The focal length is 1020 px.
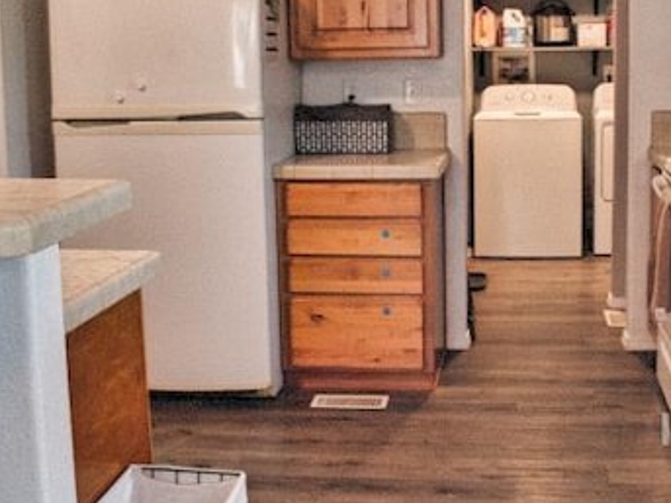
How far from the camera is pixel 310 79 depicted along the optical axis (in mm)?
4298

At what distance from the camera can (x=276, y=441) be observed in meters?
3.50

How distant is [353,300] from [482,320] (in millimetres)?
1164

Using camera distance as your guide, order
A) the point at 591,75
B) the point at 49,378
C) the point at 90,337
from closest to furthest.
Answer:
1. the point at 49,378
2. the point at 90,337
3. the point at 591,75

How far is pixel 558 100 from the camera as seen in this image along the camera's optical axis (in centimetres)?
638

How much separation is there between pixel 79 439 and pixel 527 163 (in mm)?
4614

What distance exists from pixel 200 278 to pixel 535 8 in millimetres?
3784

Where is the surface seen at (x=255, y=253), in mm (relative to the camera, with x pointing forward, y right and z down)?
(3740, -286, 5)

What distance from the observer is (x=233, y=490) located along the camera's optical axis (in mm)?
1872

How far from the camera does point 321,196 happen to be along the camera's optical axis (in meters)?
3.81

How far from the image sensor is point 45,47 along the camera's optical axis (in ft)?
13.2

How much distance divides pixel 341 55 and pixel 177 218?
35.1 inches

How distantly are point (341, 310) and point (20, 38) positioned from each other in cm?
154

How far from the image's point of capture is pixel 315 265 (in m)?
3.86

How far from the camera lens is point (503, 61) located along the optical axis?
265 inches

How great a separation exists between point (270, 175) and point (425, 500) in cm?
136

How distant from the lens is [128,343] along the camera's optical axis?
1.95 metres

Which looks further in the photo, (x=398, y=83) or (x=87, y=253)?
(x=398, y=83)

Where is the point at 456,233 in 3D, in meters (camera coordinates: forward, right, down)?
(4.30, 0.51, -0.07)

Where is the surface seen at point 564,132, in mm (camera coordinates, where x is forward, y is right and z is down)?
(5947, 1357, -707)

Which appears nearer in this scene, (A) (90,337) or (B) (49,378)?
(B) (49,378)

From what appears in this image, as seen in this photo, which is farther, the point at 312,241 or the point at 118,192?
the point at 312,241

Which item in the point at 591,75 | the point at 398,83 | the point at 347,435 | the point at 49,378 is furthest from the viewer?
the point at 591,75
